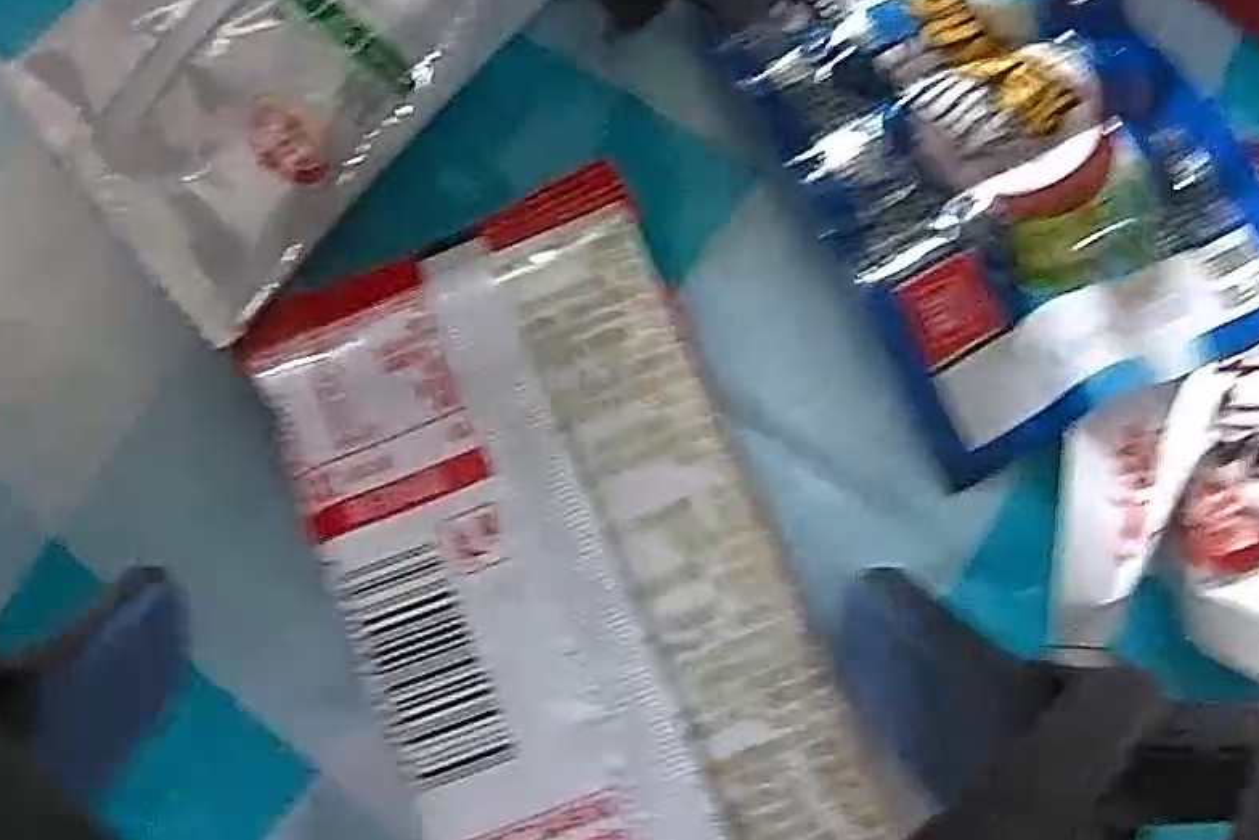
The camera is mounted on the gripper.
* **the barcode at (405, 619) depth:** 6 inches
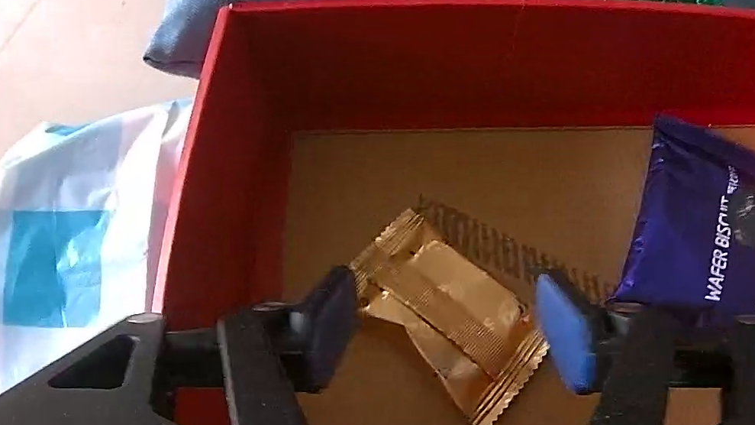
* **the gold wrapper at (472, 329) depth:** 8 inches
